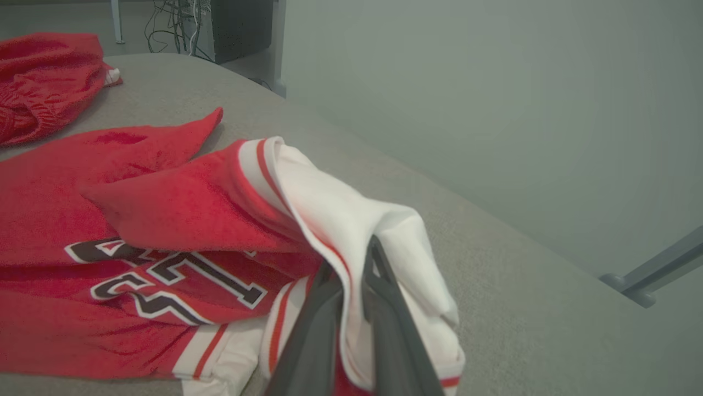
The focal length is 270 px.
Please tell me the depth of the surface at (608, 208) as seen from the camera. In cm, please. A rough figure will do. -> Estimated at 49 centimeters.
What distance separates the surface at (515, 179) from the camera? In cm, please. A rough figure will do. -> 55 centimeters or so.
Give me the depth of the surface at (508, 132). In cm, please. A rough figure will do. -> Close to 52 centimeters.
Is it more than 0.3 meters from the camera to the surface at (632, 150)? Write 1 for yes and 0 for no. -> 1
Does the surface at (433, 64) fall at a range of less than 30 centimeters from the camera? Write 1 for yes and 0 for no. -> 0
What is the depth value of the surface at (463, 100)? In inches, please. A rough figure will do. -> I'd estimate 21 inches.
